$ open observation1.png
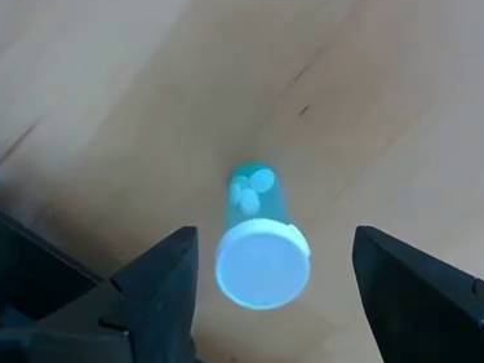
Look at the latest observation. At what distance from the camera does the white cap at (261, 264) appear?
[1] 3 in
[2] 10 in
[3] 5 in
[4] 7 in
3

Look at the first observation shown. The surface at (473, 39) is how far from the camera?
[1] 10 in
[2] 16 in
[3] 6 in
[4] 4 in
3

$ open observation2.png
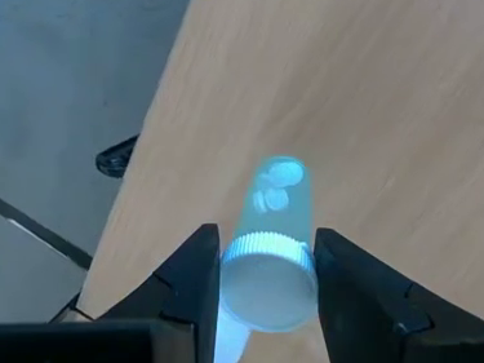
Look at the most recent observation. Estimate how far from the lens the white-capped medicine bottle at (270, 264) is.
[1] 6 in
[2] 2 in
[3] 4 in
3

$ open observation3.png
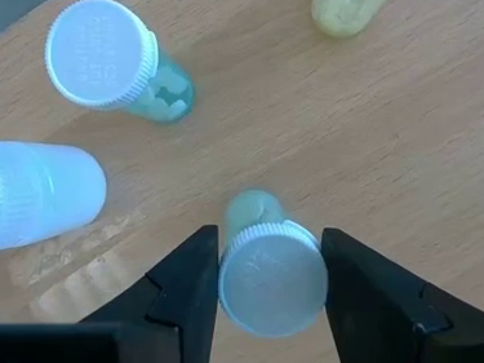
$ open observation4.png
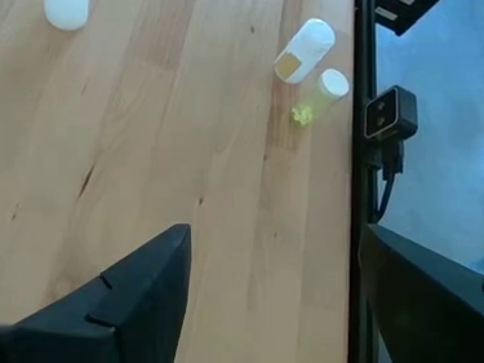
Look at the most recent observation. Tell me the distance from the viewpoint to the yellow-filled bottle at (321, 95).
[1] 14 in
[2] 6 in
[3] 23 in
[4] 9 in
1

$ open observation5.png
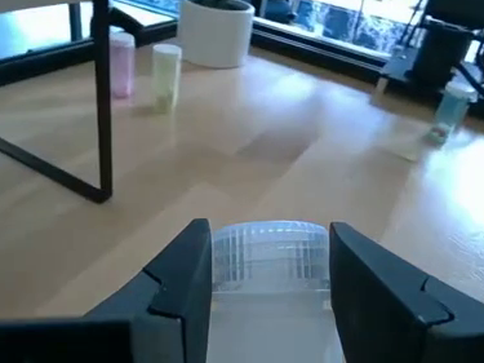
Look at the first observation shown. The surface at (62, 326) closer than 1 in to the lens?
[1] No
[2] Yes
1

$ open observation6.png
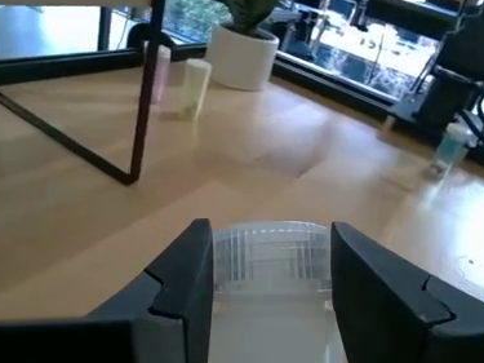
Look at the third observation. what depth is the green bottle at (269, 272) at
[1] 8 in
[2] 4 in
2

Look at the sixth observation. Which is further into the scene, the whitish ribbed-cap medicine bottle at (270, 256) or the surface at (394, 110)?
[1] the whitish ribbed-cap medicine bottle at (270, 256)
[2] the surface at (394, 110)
2

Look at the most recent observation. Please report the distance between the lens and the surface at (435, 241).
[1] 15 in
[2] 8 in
1

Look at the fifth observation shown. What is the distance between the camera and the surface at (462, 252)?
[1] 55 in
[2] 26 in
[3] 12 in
3

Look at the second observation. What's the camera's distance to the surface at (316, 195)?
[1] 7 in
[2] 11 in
1

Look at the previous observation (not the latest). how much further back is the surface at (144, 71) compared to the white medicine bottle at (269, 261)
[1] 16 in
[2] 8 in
1

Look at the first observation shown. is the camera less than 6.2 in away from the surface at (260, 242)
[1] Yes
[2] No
1

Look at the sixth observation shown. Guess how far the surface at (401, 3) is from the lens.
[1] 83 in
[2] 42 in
2

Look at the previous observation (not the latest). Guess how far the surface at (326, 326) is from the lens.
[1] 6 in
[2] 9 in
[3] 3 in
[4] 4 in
4

